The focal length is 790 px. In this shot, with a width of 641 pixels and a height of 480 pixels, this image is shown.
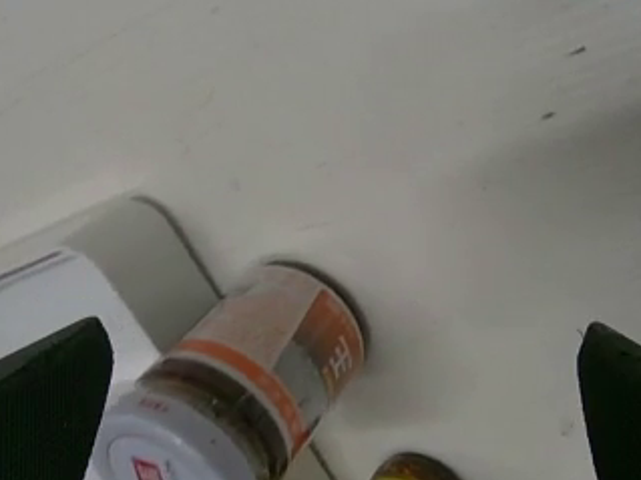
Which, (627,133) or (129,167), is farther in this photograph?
(129,167)

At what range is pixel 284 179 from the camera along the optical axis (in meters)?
0.296

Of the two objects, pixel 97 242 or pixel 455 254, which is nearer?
pixel 455 254

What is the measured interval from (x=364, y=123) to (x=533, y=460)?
151 mm

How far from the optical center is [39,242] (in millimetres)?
355

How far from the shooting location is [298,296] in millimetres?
299

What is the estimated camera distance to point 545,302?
0.266m

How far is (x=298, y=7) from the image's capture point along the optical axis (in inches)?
10.05

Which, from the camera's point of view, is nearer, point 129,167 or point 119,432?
point 119,432

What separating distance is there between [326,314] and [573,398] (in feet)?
0.317

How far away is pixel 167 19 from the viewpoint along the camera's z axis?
11.18 inches

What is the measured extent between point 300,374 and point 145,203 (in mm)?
108

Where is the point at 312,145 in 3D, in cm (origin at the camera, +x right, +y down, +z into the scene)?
(-0.3, -3.3, 28.1)

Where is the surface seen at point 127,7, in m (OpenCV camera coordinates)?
(-0.069, -0.084, 0.290)

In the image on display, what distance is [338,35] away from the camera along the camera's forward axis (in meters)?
0.253

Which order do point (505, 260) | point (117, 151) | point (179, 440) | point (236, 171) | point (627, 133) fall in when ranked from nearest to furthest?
point (627, 133), point (179, 440), point (505, 260), point (236, 171), point (117, 151)

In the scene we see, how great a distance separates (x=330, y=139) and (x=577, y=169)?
0.281 ft

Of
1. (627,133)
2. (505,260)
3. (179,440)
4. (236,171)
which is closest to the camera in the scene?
(627,133)

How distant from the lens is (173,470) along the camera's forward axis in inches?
10.01

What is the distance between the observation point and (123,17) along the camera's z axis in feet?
0.962

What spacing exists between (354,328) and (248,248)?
0.055 meters

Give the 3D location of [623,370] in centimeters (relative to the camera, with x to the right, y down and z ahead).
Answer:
(4.7, 2.0, 11.8)

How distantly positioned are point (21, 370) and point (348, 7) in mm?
167
